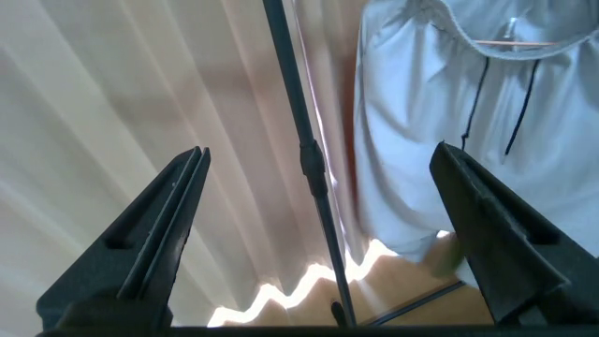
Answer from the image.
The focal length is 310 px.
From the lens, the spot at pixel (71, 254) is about 0.720 m away.
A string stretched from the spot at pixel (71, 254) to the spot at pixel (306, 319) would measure 0.751 m.
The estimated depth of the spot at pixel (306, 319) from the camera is 1.072 m.
